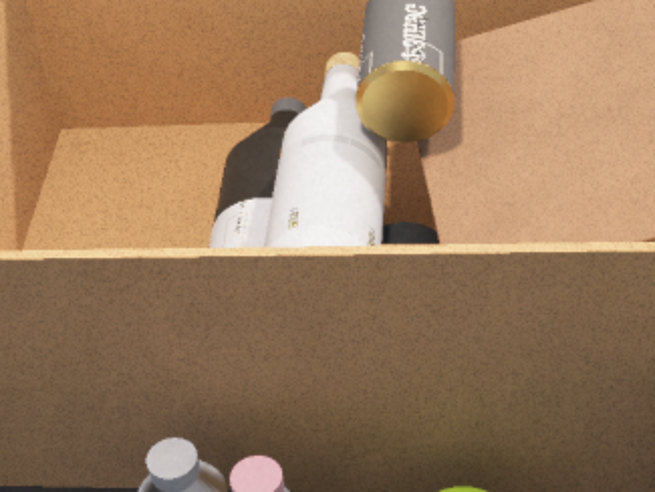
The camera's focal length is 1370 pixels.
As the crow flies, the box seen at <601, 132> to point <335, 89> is 8.2 inches.
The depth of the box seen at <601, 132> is 36.8 inches.
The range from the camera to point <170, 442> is 31.4 inches.
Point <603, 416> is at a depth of 33.0 inches.
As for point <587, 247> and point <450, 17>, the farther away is point <450, 17>.
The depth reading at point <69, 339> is 32.5 inches.
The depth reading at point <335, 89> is 40.8 inches.
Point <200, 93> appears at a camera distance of 46.7 inches.
